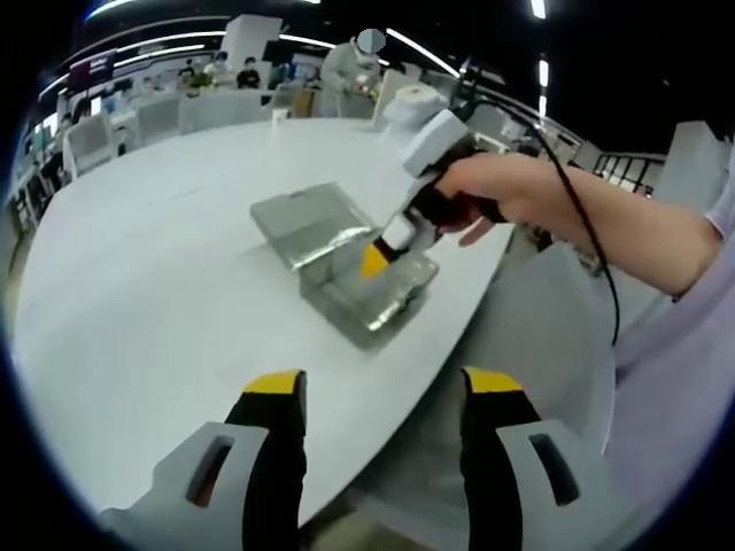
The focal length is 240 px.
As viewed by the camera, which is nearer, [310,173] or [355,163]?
[310,173]

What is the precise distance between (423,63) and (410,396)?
6.250 metres

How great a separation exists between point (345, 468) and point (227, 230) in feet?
1.251

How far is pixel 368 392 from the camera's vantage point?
0.766ft

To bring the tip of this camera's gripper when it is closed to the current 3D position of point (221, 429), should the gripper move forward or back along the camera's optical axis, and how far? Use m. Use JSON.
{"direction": "back", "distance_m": 0.073}

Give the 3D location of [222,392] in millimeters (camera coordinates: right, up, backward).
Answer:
(-155, -125, -183)

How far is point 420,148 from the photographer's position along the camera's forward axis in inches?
7.05

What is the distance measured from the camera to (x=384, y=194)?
59.2cm

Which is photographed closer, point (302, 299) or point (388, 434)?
point (388, 434)

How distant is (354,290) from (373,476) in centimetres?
23.6

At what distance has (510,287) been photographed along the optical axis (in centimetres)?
38.2

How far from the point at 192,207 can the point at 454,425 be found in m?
0.559

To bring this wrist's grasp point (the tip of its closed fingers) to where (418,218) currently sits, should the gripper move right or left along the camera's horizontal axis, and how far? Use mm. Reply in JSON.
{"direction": "right", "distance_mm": 38}

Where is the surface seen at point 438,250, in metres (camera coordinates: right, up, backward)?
(0.118, 0.031, -0.465)

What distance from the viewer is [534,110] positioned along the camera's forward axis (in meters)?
3.823

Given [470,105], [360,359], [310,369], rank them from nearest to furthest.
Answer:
1. [470,105]
2. [310,369]
3. [360,359]

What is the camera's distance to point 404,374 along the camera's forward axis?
0.259 metres

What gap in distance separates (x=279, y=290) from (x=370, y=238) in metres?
0.153

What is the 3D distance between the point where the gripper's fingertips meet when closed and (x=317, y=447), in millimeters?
138

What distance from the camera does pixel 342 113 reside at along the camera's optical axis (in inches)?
54.03

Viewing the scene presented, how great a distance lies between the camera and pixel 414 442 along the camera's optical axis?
21.0 centimetres

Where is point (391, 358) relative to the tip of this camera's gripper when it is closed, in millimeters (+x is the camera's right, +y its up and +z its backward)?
(18, -57, -146)

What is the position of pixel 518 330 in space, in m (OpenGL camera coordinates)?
(0.198, -0.089, -0.295)

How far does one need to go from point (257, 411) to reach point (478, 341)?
342 millimetres

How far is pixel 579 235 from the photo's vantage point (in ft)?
0.489

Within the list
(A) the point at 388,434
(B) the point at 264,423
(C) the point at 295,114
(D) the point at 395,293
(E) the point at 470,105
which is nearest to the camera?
(B) the point at 264,423

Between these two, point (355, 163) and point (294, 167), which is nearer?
point (294, 167)
